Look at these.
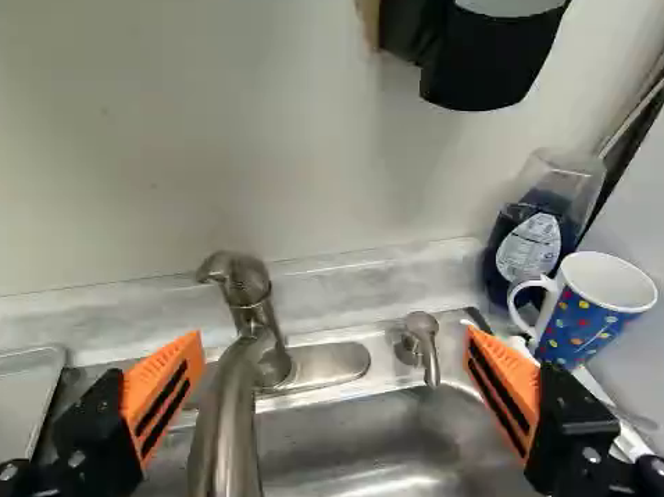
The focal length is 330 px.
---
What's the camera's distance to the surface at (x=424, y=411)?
42 centimeters
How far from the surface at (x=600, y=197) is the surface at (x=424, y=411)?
34 centimeters
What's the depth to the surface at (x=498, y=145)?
38 centimeters
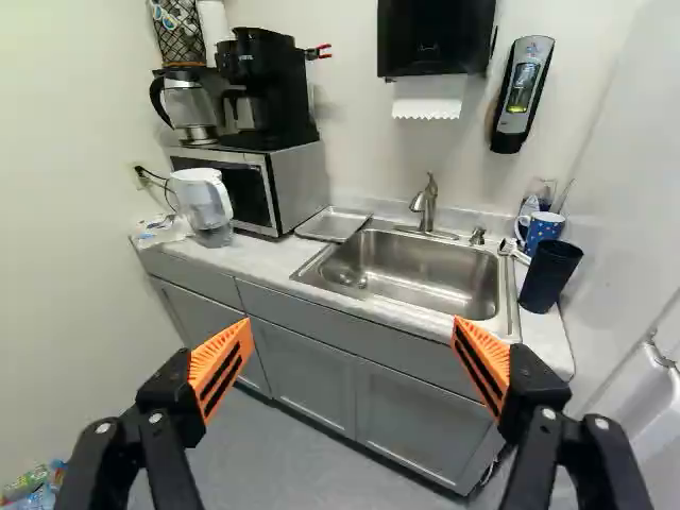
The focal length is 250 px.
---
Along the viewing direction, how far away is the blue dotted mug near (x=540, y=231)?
76 centimeters
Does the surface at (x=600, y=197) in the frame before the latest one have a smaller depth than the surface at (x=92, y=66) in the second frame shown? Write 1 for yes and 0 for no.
1
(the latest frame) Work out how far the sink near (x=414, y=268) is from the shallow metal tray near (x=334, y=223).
37 centimeters
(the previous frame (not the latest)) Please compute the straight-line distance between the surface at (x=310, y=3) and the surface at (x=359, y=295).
33 centimeters
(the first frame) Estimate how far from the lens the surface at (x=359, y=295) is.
47 centimeters
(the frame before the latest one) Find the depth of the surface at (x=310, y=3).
27 centimeters
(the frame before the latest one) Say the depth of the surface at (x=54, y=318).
40 centimeters
